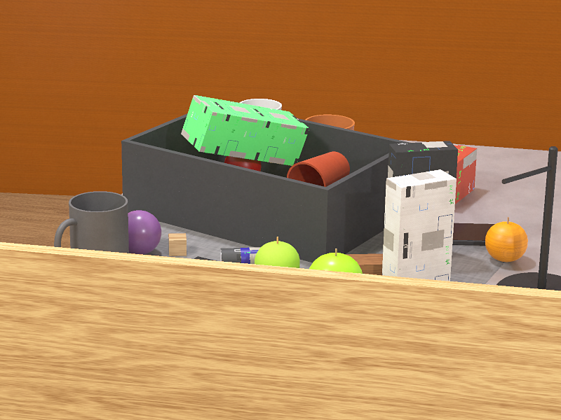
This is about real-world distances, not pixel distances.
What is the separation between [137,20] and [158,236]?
2640 mm

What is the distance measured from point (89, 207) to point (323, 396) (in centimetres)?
60.6

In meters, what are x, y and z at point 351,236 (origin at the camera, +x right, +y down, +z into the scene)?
(0.107, 0.041, 2.321)

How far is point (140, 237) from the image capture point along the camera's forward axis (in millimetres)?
2261

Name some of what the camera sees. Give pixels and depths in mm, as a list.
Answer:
- ball (143, 232): 2261 mm
- box (419, 225): 2131 mm

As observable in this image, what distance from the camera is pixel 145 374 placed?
182.4 centimetres

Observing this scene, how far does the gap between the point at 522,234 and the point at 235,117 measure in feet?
1.564

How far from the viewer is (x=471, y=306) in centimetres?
171.8

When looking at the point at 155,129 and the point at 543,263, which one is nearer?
the point at 543,263

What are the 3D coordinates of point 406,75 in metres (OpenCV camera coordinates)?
(0.394, -0.420, 4.824)

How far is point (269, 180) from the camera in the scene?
7.485 feet

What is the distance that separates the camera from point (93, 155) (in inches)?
196.99

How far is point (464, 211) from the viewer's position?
249.3 cm

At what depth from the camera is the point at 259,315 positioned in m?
1.769

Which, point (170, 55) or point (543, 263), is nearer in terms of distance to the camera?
point (543, 263)

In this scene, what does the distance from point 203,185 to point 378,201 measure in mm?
271

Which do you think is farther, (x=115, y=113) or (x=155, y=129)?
(x=115, y=113)

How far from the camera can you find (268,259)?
2.175 metres
